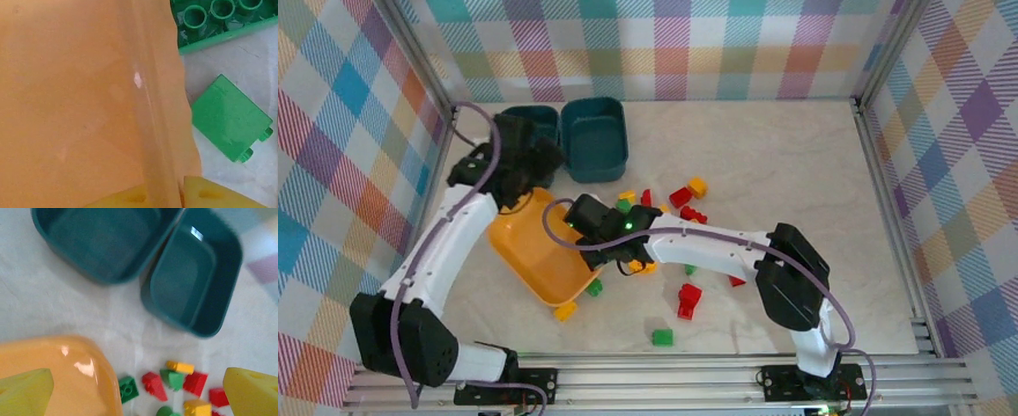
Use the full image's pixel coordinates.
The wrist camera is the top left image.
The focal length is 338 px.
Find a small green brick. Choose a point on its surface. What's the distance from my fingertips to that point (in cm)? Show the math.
Where the fingertips would meet: at (171, 197), depth ≈ 9.3 cm
Small green brick: at (229, 118), depth ≈ 18.3 cm
Forward = object depth - fingertip depth = 18.3 - 9.3 = 9.0 cm
Right of the fingertips ≈ 3.3 cm
Down from the fingertips ≈ -0.9 cm
Straight-line distance = √(forward² + right² + down²) = √(9.0² + 3.3² + (-0.9)²) = 9.6 cm
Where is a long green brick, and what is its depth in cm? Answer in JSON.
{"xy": [228, 16], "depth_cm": 18.2}
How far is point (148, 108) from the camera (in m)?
0.070
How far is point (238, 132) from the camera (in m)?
0.182
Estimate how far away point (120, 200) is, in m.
0.076
